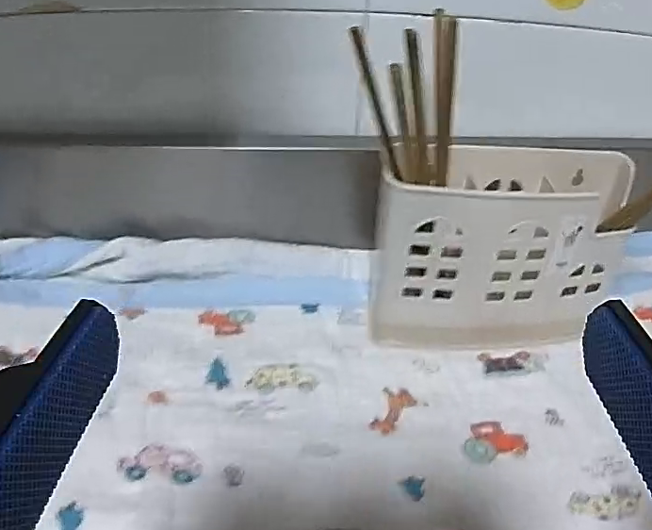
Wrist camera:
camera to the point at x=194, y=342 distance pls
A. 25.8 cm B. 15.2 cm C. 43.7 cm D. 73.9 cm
C

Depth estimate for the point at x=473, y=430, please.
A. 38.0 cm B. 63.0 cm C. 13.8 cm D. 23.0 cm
A

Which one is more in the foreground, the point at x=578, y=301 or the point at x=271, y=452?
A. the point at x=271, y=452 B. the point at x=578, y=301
A

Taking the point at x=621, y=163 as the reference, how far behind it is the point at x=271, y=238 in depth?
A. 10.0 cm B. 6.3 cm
A

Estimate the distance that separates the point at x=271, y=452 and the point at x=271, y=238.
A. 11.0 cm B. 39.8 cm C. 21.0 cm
C

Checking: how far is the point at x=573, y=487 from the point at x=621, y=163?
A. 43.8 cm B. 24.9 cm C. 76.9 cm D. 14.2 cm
B

